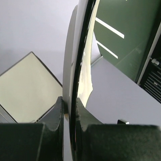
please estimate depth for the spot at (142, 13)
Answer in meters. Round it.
1.61 m
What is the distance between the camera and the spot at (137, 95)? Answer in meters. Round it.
0.95 m
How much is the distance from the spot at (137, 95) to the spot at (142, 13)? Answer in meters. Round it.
1.17 m
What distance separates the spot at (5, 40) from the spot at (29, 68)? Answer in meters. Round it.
0.19 m
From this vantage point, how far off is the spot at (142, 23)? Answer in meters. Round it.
1.79 m
